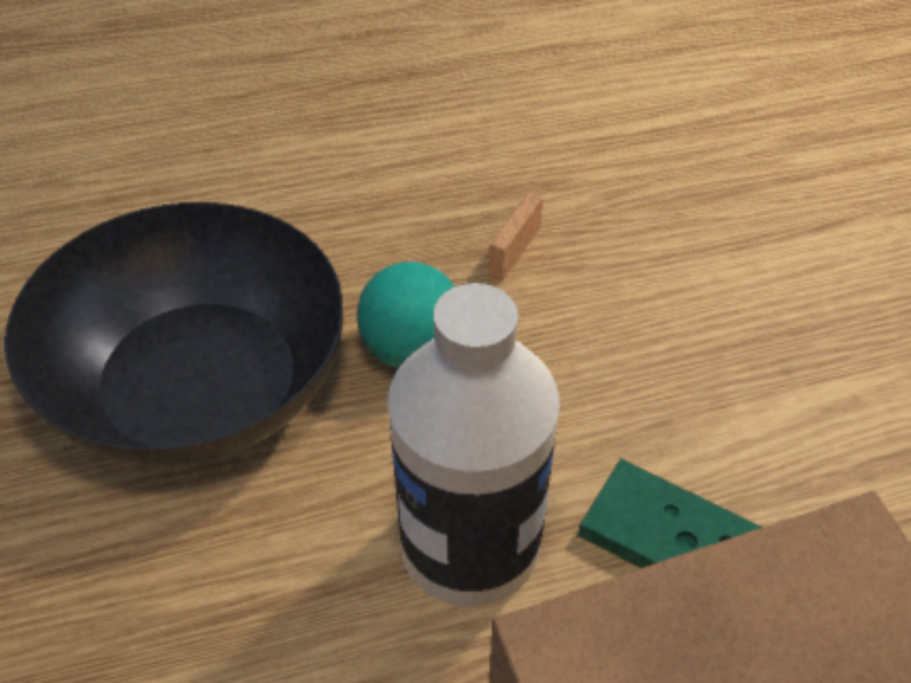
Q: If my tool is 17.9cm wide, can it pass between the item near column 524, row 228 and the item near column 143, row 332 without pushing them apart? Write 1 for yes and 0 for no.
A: 0
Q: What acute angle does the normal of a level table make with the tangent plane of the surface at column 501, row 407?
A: 32°
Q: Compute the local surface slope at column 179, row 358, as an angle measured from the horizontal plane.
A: 0°
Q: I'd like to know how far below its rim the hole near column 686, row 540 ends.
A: 0.4cm
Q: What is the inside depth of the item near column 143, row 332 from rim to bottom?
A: 4.8cm
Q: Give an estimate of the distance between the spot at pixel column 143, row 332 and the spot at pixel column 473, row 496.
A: 25.9cm
